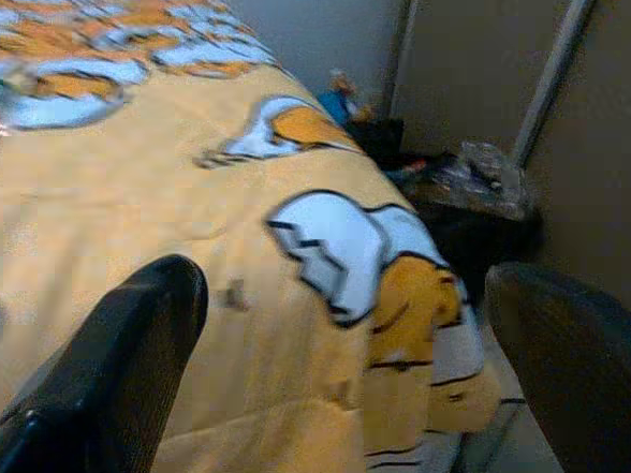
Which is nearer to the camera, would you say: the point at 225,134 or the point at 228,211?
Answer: point at 228,211
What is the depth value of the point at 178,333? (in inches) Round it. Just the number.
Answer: 3
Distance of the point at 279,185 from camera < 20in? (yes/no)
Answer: yes
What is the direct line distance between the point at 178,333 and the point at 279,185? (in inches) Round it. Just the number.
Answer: 11
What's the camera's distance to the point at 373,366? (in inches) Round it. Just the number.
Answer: 14
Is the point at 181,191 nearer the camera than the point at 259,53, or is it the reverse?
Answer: point at 181,191
